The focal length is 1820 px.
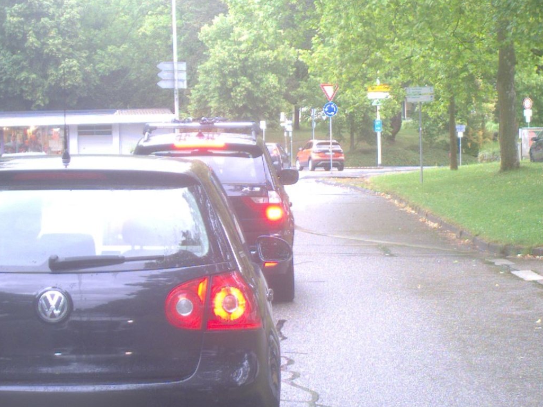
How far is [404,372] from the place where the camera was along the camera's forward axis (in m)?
12.3

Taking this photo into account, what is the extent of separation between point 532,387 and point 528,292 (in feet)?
23.2

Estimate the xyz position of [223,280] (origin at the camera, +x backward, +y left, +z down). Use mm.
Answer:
(-6574, 175, 276)

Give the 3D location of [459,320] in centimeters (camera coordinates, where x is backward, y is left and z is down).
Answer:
(-1584, -163, 101)

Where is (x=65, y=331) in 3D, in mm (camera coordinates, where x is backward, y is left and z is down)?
(-6573, 747, 461)

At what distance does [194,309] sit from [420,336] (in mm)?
7875

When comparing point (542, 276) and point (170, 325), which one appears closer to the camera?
point (170, 325)

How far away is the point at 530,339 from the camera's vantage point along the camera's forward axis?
1431cm

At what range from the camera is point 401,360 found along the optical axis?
42.8 ft

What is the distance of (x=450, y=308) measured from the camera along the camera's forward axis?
16.9m

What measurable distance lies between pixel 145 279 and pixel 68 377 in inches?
17.7

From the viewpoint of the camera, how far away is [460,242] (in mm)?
28151

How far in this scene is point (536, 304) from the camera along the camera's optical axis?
17.3 metres

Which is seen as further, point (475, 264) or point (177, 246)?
point (475, 264)

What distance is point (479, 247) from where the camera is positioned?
27031 mm

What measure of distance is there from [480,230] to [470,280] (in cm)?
976

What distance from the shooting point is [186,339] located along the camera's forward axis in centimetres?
671

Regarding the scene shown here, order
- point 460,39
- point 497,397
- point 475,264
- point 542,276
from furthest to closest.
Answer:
point 460,39 > point 475,264 > point 542,276 > point 497,397

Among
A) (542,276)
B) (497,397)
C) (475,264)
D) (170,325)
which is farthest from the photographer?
(475,264)

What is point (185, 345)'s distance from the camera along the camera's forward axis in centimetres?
661

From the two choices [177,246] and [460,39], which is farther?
[460,39]

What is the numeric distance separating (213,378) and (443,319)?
9238 millimetres

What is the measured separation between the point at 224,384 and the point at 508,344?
296 inches
